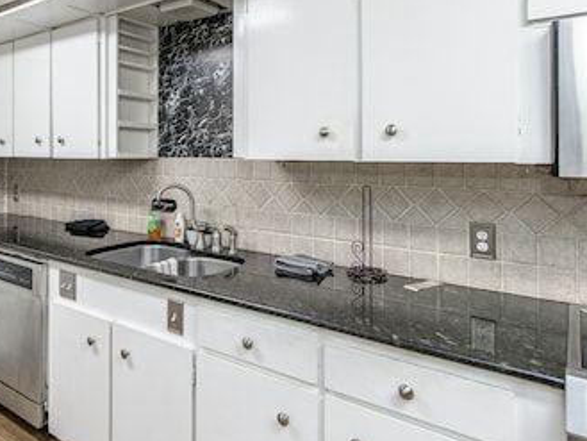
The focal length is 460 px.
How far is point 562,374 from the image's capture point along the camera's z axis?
1183 mm

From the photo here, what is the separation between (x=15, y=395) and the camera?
7.76 feet

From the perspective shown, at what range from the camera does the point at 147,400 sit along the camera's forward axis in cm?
186

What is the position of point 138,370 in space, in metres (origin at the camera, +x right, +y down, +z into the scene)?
(-0.64, 0.60, 1.87)

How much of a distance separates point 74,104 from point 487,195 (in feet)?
7.14

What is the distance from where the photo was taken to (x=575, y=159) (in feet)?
4.41

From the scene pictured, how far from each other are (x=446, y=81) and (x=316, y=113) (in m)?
0.47

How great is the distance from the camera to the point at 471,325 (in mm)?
1474

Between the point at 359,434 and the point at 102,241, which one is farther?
the point at 102,241

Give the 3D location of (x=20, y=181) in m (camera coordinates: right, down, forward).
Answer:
(-2.19, -0.31, 3.43)

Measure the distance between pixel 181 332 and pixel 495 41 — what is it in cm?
144

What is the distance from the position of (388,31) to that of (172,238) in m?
1.60

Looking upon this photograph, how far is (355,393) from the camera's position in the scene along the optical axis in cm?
143

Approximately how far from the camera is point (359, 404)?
56.3 inches

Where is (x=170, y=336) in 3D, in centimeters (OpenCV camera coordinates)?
(-48, 44, 178)

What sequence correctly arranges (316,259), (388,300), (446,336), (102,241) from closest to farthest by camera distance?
(446,336), (388,300), (316,259), (102,241)

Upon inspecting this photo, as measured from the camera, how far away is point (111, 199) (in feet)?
9.46

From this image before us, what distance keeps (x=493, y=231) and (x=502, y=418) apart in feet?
2.39

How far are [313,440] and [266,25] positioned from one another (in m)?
1.50

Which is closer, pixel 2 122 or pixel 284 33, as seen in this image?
pixel 284 33

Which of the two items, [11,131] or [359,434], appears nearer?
[359,434]

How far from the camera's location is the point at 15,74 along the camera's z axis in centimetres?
278

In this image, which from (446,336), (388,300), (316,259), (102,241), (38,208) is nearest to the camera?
(446,336)
